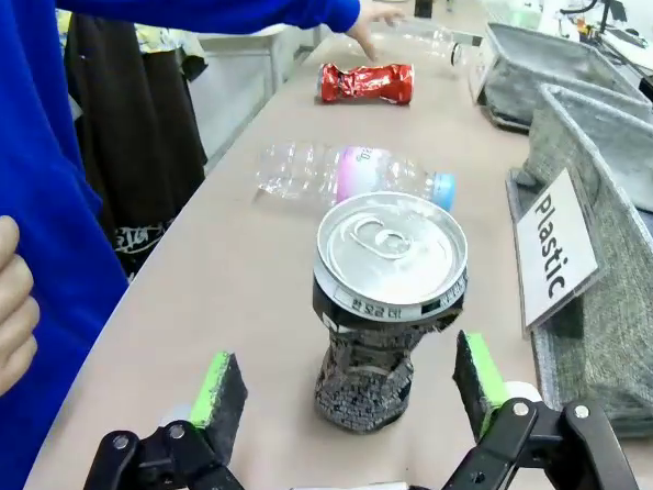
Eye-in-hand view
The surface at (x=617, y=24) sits 176 centimeters from the camera.
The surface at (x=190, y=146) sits 83 centimeters from the camera.
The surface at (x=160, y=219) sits 78 centimeters from the camera.
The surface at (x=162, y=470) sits 9 centimeters from the camera.
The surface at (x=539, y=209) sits 29 centimeters from the camera.
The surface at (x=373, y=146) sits 42 centimeters from the camera.
